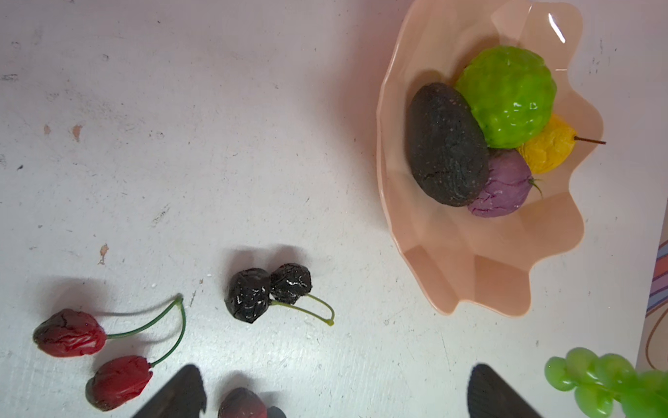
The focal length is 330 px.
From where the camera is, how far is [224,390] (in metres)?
0.231

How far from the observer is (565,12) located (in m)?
0.263

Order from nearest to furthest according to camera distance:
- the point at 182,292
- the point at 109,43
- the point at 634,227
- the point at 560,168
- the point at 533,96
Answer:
the point at 109,43 < the point at 182,292 < the point at 533,96 < the point at 560,168 < the point at 634,227

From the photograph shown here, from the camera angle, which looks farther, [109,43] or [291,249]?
[291,249]

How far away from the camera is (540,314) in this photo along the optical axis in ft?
1.347

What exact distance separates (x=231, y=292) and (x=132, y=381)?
0.215ft

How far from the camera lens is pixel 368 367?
11.41 inches

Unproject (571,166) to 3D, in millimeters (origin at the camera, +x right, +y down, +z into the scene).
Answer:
(227, -38, 314)

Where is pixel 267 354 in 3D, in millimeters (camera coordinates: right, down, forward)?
(-49, 99, 243)

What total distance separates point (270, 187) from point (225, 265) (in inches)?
2.25

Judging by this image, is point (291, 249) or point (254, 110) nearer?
point (254, 110)

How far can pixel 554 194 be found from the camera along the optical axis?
31.6cm

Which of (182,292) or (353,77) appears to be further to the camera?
(353,77)

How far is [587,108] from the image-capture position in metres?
0.298

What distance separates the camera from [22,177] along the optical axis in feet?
0.550

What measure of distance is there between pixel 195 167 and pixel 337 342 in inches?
6.61

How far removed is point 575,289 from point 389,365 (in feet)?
1.021

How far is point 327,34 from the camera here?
23.7 cm

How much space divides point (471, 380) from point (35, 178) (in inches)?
8.52

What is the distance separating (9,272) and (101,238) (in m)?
0.041

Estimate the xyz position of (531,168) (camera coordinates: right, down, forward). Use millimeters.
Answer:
(174, -34, 290)

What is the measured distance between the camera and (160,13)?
187 millimetres

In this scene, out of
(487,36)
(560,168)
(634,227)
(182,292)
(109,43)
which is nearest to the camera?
(109,43)
